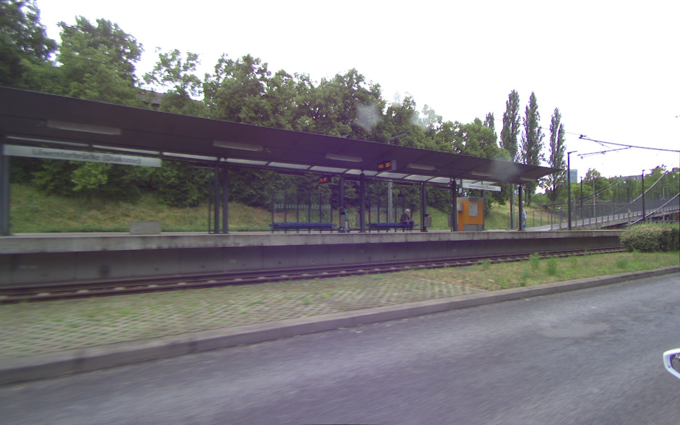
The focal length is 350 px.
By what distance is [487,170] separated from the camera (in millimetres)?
17761

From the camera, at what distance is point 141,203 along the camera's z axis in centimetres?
2856

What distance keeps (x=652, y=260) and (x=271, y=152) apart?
43.9 feet

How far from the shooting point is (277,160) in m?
13.5

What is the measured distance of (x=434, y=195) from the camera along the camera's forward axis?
51.7m

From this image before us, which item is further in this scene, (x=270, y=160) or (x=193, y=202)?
(x=193, y=202)

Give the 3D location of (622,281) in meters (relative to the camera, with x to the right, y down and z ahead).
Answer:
(6.84, 1.56, 8.52)

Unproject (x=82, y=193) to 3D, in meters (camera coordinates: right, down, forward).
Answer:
(-20.13, -1.64, 26.98)

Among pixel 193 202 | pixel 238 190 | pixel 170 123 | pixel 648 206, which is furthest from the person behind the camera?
pixel 648 206

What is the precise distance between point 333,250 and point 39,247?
8050mm

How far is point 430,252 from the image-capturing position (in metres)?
15.1

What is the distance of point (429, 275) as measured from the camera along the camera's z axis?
826 cm

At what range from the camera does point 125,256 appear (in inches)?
366

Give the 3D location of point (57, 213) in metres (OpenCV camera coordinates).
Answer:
(-19.68, -0.14, 24.05)

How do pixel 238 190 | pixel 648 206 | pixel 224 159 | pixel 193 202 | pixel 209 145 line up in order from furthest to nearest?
1. pixel 648 206
2. pixel 238 190
3. pixel 193 202
4. pixel 224 159
5. pixel 209 145

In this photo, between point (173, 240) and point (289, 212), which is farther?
point (289, 212)

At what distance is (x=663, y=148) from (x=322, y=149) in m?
14.0

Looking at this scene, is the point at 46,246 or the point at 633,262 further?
the point at 633,262

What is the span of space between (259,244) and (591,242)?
899 inches

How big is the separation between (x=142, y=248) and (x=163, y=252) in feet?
2.52

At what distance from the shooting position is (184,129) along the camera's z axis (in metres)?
10.6

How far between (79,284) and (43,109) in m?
4.54

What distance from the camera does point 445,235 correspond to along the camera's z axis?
573 inches
